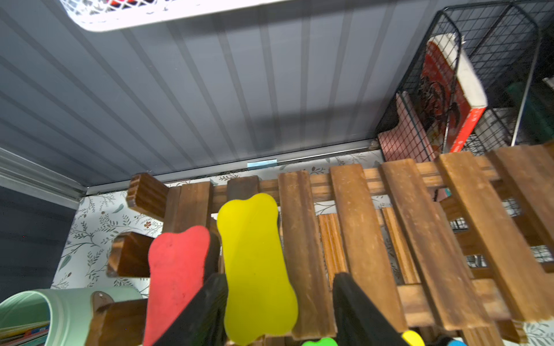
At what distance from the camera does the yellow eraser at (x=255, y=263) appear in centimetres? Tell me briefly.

Looks like 10.9 cm.

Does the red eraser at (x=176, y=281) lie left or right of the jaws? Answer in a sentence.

That's left.

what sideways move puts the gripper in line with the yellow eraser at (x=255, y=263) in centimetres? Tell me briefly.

From here, 1.2 cm left.

